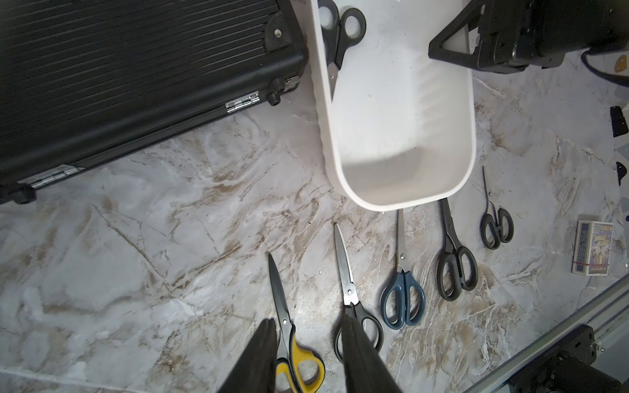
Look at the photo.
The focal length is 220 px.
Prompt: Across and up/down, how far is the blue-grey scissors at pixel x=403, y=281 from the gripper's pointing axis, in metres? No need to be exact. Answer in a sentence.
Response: The in-plane displacement from the gripper axis to the blue-grey scissors at pixel x=403, y=281 amounts to 0.12 m to the right and 0.13 m down.

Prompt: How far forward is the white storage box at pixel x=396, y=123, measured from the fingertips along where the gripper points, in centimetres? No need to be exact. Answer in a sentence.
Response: The along-axis distance from the fingertips to the white storage box at pixel x=396, y=123 works out to 23 cm.

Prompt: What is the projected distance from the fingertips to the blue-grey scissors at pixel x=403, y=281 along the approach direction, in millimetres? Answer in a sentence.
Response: Moving straight along its axis, the tool tip reaches the level of the blue-grey scissors at pixel x=403, y=281 after 149 mm.

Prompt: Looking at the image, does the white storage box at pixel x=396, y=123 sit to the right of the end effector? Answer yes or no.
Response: yes

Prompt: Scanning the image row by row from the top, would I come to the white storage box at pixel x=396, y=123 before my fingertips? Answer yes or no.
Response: Yes.

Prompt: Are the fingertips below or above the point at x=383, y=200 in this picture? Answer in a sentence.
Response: The fingertips appear below the point at x=383, y=200 in the picture.

